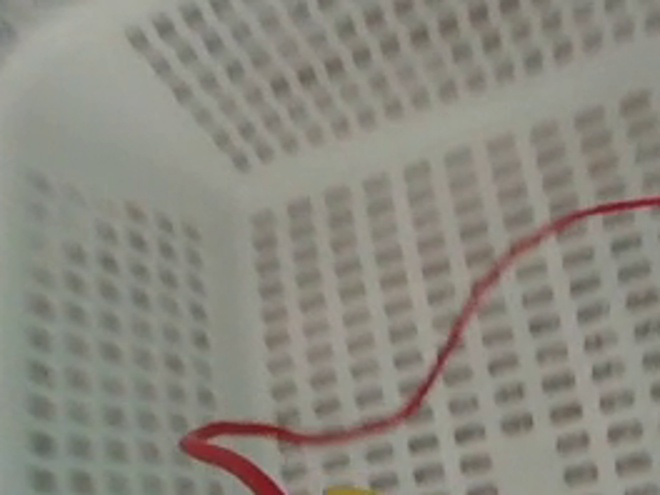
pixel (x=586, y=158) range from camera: 0.331 metres
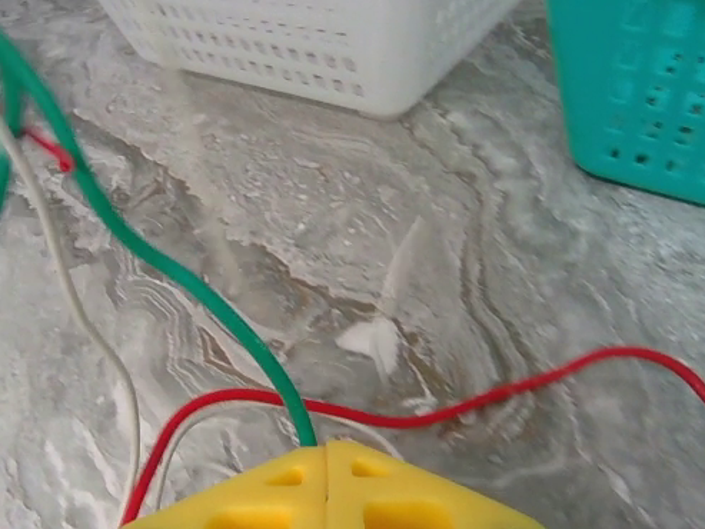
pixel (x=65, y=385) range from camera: 0.179 metres
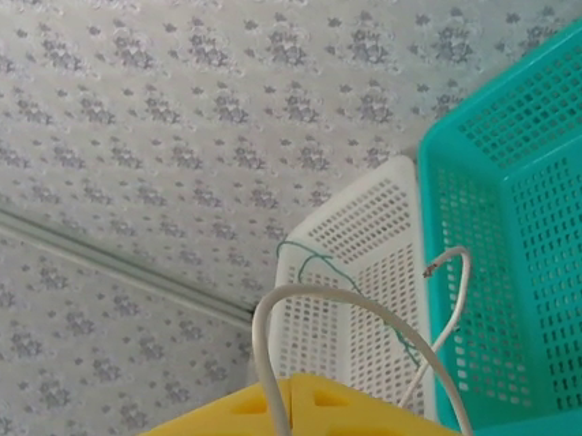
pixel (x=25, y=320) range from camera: 0.823 metres
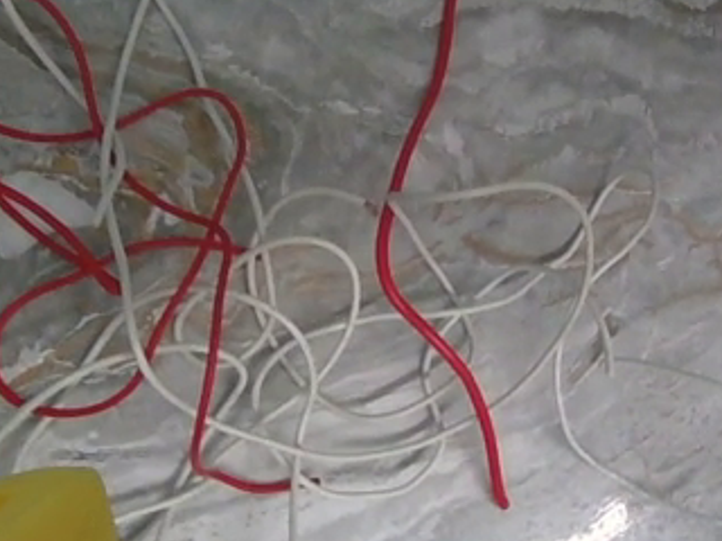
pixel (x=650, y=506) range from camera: 0.249 metres
